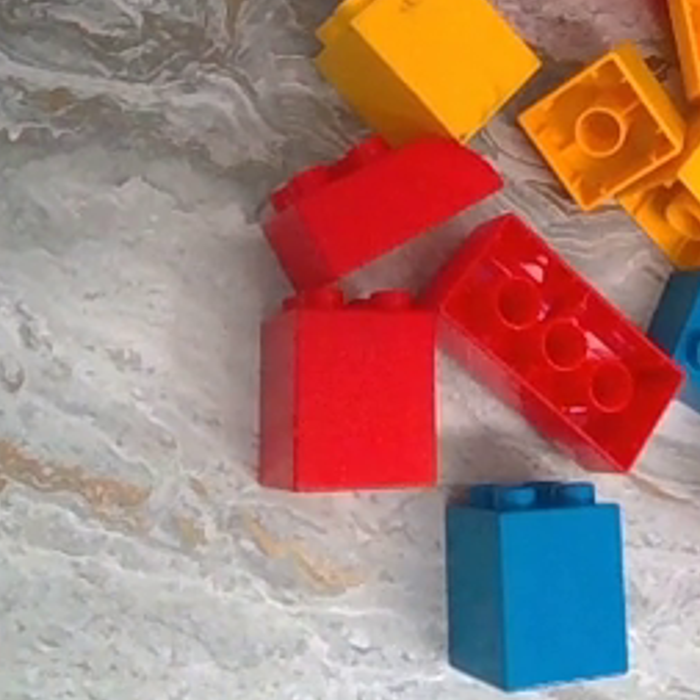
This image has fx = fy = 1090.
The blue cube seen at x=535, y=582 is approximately 4 centimetres in width.
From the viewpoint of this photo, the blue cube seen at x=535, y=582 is 24 centimetres away.
